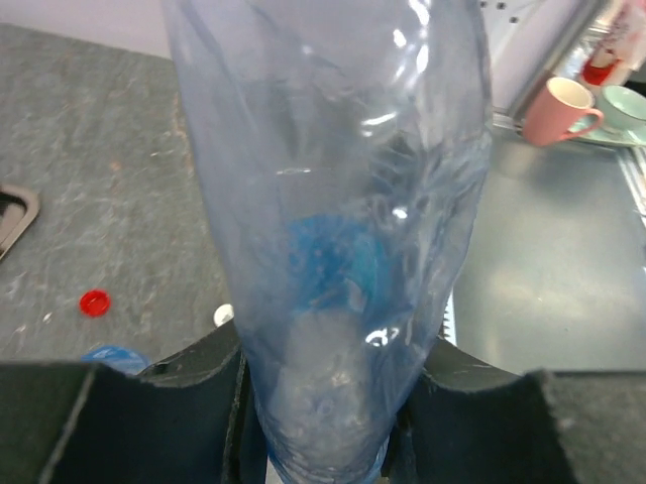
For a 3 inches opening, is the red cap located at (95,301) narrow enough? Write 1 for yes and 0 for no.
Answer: 1
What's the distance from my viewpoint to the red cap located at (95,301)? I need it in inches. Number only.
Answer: 17.9
